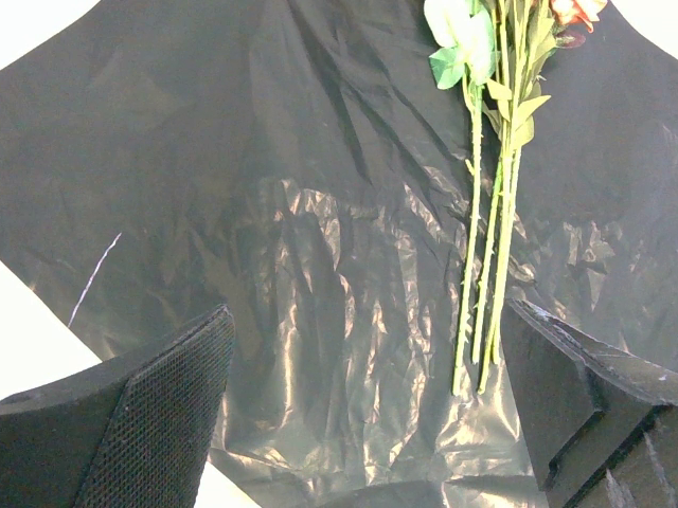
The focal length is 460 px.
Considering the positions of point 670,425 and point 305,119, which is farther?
point 305,119

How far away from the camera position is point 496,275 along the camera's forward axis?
36.4cm

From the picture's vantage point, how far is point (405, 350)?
13.50 inches

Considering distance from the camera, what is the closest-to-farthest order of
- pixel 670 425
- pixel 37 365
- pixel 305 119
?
pixel 670 425, pixel 37 365, pixel 305 119

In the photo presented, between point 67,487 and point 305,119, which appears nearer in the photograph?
point 67,487

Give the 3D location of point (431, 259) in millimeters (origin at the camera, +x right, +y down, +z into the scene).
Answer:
(73, 5, 355)

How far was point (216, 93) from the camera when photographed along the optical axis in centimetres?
33.3

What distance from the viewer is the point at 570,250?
1.246ft

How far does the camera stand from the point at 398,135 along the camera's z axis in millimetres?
358

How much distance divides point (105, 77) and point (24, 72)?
47 millimetres

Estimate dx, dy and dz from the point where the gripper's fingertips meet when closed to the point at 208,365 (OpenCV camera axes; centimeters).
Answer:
(-4.6, 1.1, -2.3)

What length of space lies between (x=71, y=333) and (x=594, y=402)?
1.013 ft

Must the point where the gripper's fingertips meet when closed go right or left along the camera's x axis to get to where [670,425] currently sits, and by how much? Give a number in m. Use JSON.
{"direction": "right", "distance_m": 0.038}

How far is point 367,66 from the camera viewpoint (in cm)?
35.8

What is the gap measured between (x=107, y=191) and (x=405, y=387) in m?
0.25

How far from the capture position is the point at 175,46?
1.082 ft

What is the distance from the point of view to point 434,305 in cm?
35.2

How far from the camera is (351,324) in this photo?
1.106 ft

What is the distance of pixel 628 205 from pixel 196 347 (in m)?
0.41

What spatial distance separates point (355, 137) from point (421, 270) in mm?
114

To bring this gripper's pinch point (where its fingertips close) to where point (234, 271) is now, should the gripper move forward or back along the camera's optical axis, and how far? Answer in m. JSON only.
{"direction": "forward", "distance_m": 0.173}

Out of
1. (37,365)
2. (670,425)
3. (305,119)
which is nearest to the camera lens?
(670,425)

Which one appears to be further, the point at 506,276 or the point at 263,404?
the point at 506,276

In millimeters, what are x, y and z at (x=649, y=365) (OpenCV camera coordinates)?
(65, 23, 90)

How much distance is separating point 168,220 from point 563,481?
28.5 cm

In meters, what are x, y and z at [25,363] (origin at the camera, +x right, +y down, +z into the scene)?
(-0.193, 0.068, 0.296)

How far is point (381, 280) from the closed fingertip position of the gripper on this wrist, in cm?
19.8
